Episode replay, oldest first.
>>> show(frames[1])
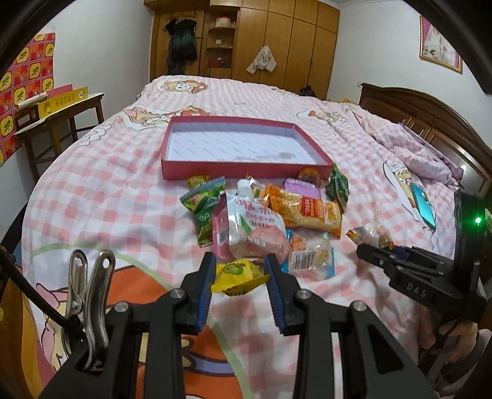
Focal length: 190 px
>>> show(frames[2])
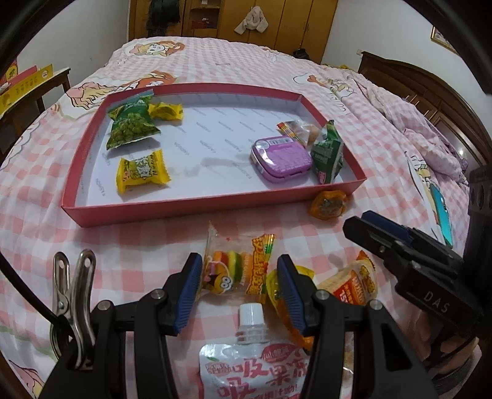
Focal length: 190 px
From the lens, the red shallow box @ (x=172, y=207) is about 4.7 in away.
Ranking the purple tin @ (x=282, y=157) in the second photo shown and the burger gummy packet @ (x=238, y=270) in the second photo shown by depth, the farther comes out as the purple tin.
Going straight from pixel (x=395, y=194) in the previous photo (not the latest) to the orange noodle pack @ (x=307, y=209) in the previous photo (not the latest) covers 10.6 in.
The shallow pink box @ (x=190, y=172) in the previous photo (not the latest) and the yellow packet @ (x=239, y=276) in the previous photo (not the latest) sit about 7.0 in from each other.
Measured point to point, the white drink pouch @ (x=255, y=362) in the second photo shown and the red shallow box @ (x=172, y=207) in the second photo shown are 4.3 in apart.
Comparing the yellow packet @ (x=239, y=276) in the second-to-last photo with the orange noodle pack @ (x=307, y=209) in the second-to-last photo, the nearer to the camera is the yellow packet.
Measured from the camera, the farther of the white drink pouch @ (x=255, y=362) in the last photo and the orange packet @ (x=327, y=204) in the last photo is the orange packet.
